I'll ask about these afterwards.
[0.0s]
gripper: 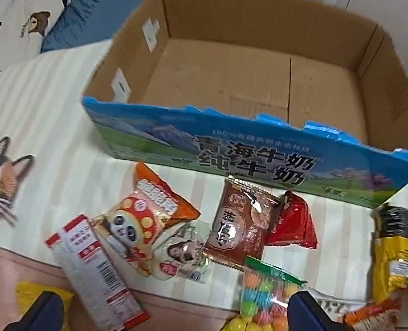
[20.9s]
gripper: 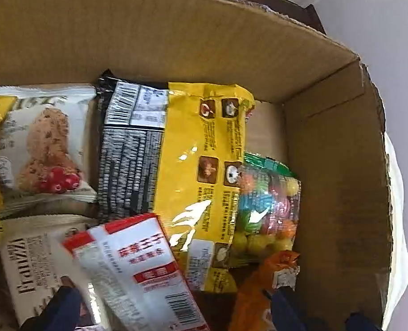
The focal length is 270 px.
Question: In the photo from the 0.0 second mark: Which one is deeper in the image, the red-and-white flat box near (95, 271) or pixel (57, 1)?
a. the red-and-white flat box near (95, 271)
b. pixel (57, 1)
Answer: b

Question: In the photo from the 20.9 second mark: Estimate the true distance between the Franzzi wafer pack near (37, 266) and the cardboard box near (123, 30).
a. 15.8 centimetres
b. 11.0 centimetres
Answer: a

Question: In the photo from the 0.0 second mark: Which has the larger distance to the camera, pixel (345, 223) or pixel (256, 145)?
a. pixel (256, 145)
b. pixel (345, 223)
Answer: b

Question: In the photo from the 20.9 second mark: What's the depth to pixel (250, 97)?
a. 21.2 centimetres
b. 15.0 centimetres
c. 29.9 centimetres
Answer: a

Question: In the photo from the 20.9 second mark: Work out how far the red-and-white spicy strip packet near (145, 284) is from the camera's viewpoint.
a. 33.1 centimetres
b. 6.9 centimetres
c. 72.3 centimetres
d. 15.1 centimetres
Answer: d

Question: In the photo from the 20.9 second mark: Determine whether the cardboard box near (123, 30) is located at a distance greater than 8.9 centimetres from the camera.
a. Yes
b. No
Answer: a

